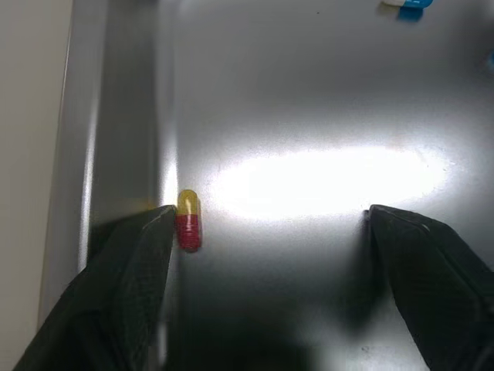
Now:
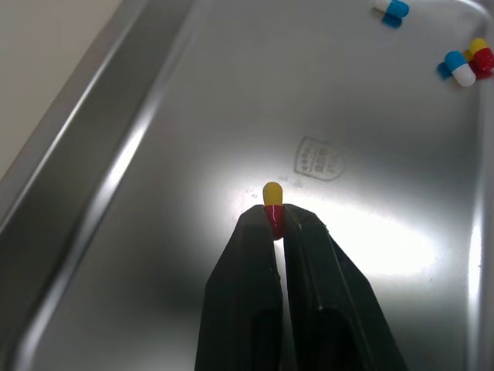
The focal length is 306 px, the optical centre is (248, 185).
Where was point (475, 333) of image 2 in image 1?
out of view
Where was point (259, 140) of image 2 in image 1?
[331, 249]
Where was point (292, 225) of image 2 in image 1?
on the gripper
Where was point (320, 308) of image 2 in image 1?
on the gripper
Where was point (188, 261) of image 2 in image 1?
out of view
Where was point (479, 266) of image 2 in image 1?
out of view
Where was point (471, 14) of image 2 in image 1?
out of view
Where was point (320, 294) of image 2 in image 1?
on the gripper
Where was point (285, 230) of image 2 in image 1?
on the gripper
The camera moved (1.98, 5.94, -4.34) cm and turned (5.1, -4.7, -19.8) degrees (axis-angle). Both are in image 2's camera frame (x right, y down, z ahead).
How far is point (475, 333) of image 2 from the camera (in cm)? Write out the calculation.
Match in image 1: out of view, so can't triangulate
Depth ~ 10.9 cm
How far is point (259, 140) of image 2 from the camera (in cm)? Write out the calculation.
Match in image 1: (331, 249)
Lens distortion: small
With the camera's turn undone = (331, 249) rotated by (-5.1, 4.7, 19.8) degrees = (328, 310)
Parallax in y = 310 - 140 = 170 px
Pixels from centre = 310 - 185 = 125 px
Depth = (focal length * move down - pixels from centre * move ahead) / parallax = (306 * 5.94 - 125 * (-4.34)) / 170 = (1817.64 - (-542.5)) / 170 = 2360.14 / 170 = 13.9 cm
